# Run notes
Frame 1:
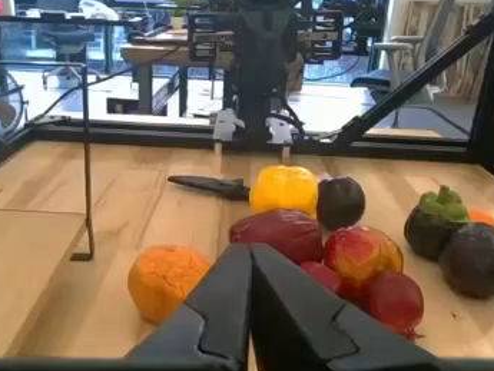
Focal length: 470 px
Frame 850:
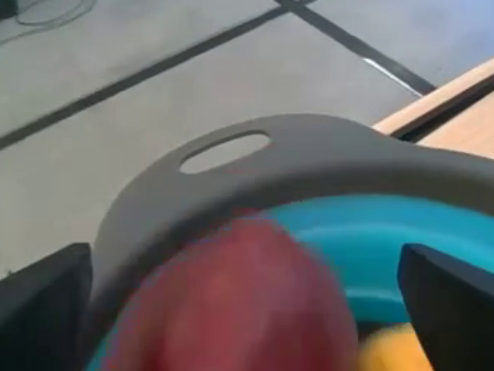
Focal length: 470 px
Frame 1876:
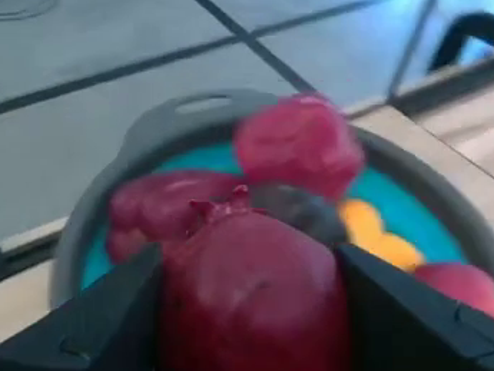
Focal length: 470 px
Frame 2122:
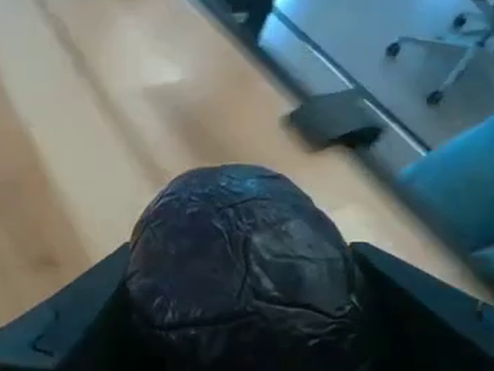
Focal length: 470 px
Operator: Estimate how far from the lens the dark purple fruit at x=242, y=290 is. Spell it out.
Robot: seven centimetres
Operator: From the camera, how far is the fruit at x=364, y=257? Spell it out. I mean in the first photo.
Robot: thirty-eight centimetres
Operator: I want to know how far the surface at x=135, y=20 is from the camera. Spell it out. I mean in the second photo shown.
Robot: two hundred thirteen centimetres
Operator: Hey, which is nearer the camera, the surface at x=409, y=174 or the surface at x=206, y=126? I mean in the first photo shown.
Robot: the surface at x=409, y=174
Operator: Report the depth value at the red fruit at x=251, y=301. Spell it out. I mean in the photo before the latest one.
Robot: eight centimetres
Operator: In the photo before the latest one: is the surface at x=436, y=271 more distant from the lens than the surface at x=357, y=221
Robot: no
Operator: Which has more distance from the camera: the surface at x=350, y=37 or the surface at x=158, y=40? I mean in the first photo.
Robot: the surface at x=158, y=40
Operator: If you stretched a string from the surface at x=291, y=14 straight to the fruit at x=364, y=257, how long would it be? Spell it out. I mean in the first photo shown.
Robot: thirty centimetres
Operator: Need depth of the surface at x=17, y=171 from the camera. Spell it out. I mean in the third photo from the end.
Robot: one hundred fifty-six centimetres
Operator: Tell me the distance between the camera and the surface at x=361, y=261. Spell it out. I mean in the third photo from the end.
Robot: seventeen centimetres
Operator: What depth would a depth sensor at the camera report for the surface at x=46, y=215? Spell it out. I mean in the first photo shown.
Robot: forty-one centimetres
